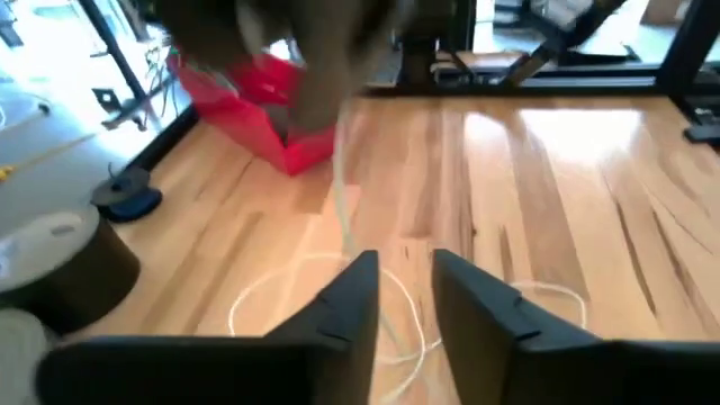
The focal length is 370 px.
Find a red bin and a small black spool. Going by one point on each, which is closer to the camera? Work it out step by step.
Red bin: at (266, 79), depth: about 56.2 cm
Small black spool: at (126, 198), depth: about 43.4 cm
Depths: 43.4 < 56.2
Closer to the camera: small black spool
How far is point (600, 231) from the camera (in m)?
0.37
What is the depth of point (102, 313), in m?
0.35
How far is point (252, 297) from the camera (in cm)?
34.8
